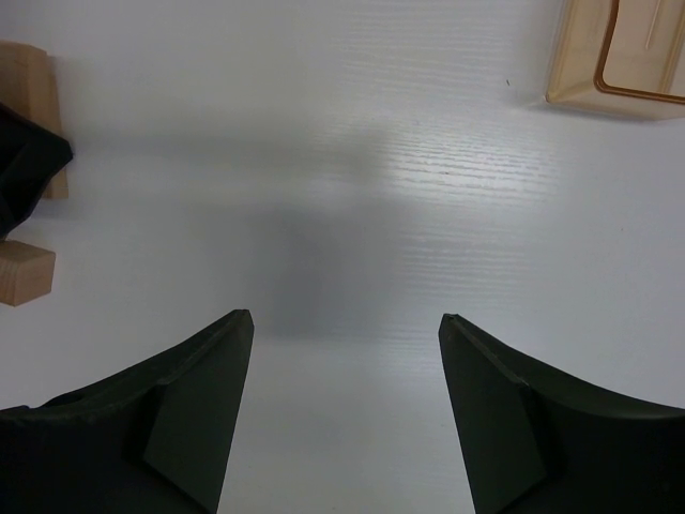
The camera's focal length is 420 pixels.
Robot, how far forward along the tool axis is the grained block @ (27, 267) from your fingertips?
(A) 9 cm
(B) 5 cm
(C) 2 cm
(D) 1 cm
(A) 9 cm
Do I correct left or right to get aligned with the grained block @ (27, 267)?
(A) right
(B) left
(B) left
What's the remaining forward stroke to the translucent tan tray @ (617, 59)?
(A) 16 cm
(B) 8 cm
(A) 16 cm
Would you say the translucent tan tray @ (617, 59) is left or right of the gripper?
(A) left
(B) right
(B) right
